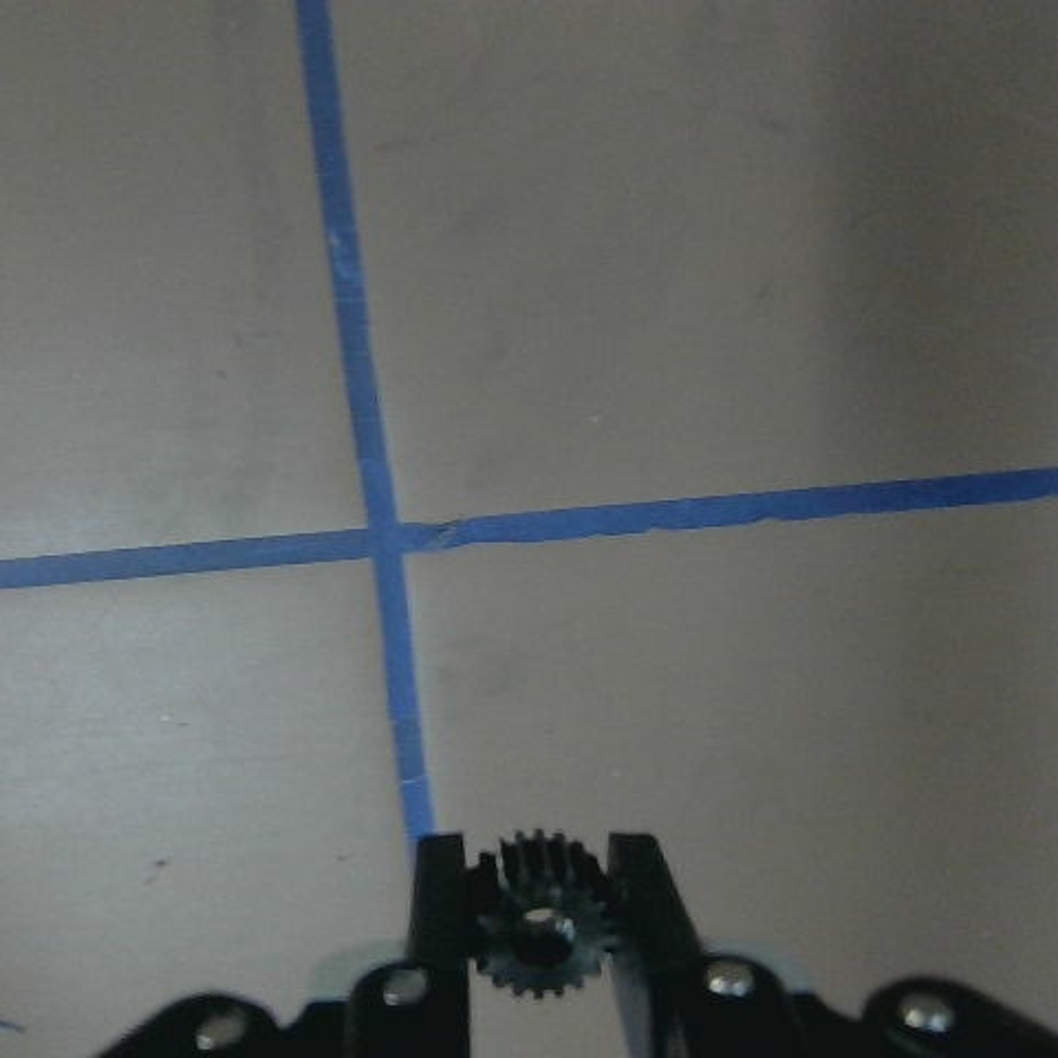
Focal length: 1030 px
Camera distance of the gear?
14cm
